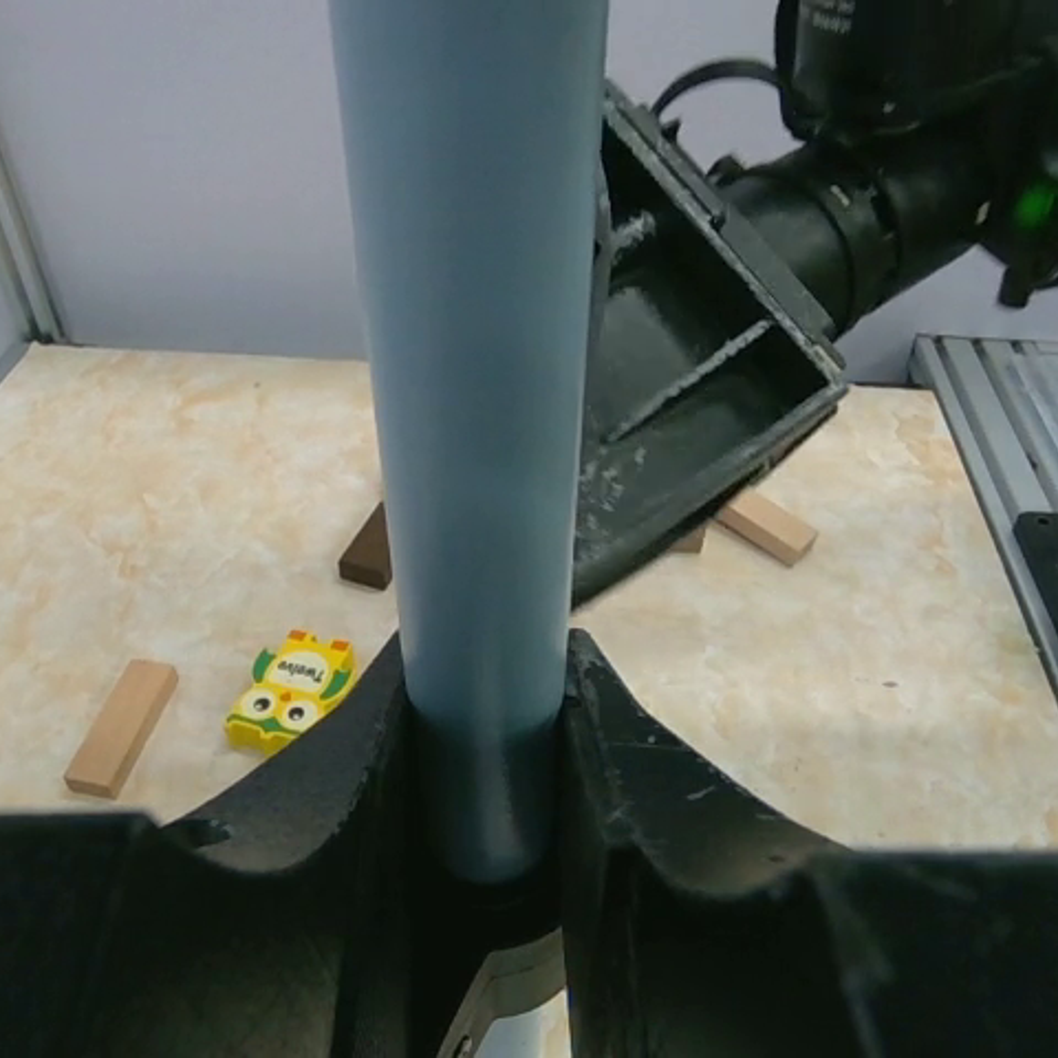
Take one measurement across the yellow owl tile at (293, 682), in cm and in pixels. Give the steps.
Real size ≈ 7.8 cm
Edges: (228, 738), (344, 640)
Size in the image = √((344 - 228)² + (738 - 640)²) = 152 px
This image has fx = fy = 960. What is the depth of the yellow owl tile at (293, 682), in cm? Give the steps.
Distance from the camera = focal length · real size / size in the image = 960 · 7.8 / 152 = 49.3 cm
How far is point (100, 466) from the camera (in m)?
0.65
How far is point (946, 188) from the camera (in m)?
0.28
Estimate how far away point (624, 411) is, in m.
0.22
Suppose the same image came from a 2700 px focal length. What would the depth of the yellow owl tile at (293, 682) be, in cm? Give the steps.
Distance from the camera = focal length · real size / size in the image = 2700 · 7.8 / 152 = 138.6 cm
